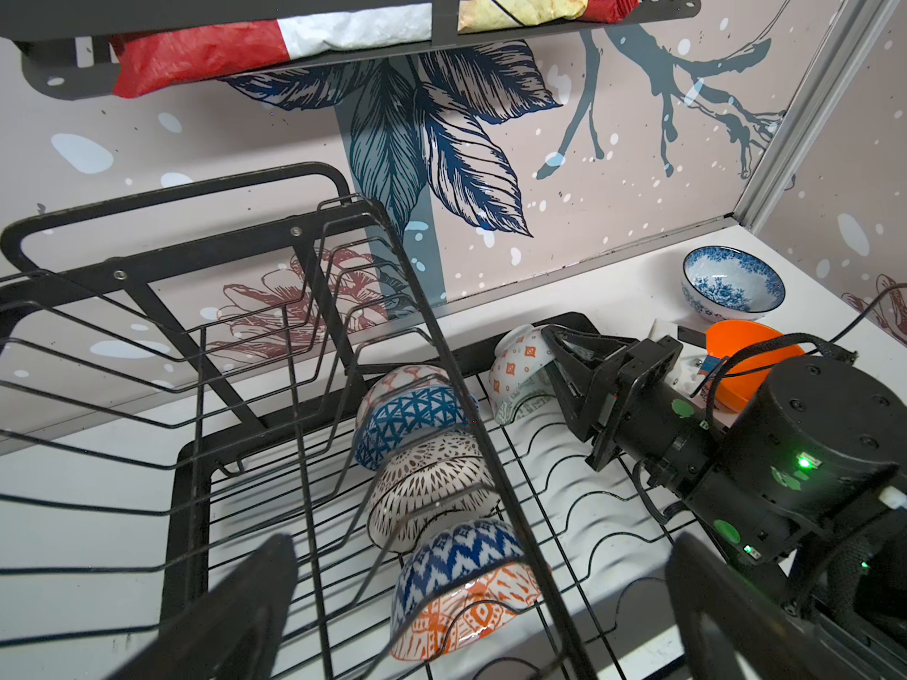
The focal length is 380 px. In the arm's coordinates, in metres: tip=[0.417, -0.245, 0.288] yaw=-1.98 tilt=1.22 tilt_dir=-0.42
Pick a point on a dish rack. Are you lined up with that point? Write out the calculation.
Dish rack: at (85, 565)
Going straight down, the gripper lands at: (473, 657)
Error right in the image ≈ -0.343 m
Error up in the image ≈ 0.062 m
Image right, in the arm's axes = (cos(yaw), sin(yaw)) = (cos(-1.98), sin(-1.98)) = (-0.398, -0.917)
Image up, in the arm's axes = (-sin(yaw), cos(yaw)) = (0.917, -0.398)
Move = error right × image right + error up × image up = -0.343 × (-0.398, -0.917) + 0.062 × (0.917, -0.398) = (0.193, 0.290) m
Goal = tip + move = (0.417, -0.245) + (0.193, 0.290) = (0.610, 0.045) m
Distance to move = √(0.193² + 0.290²) = 0.348 m
Lined up (within 0.02 m)? 0.348 ≥ 0.02, so no
